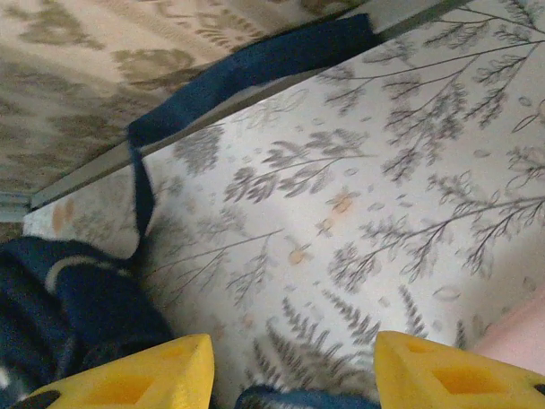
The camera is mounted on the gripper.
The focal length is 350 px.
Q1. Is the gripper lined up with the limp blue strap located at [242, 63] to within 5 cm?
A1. No.

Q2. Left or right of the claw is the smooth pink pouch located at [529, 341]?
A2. right

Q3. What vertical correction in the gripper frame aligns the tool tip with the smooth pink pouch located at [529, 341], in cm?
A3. 2.7 down

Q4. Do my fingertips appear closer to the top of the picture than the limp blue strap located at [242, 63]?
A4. No.

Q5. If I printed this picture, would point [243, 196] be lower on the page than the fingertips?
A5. No.

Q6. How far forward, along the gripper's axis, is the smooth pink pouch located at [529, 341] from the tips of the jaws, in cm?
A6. 2.8

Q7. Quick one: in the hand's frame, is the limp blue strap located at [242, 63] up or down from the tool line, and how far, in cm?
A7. 6.5 up

